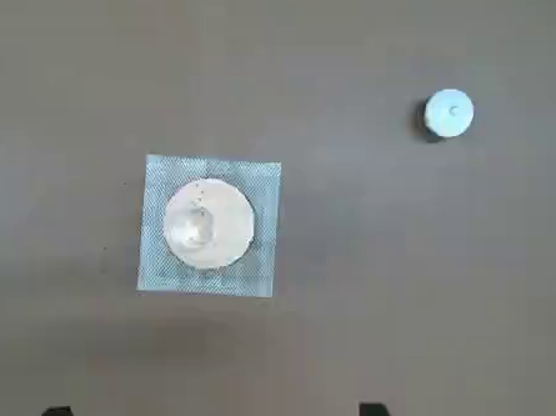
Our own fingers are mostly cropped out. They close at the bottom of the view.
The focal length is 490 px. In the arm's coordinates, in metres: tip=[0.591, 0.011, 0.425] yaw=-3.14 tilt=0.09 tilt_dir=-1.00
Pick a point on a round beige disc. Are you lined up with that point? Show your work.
Round beige disc: pixel (209, 222)
Where the gripper would land: (254, 282)
Error right in the picture ≈ -0.040 m
Error up in the picture ≈ 0.055 m
Picture right, in the arm's axes = (cos(yaw), sin(yaw)) = (cos(-3.14), sin(-3.14)) = (-1.000, -0.002)
Picture up, in the arm's axes = (-sin(yaw), cos(yaw)) = (0.002, -1.000)
Move = error right * picture right + error up * picture up = -0.040 * (-1.000, -0.002) + 0.055 * (0.002, -1.000) = (0.040, -0.055) m
Target = tip + move = (0.591, 0.011) + (0.040, -0.055) = (0.631, -0.044) m
Distance to move = sqrt(0.040^2 + (-0.055)^2) = 0.068 m
Lined up (within 0.02 m)? 0.068 >= 0.02, so no
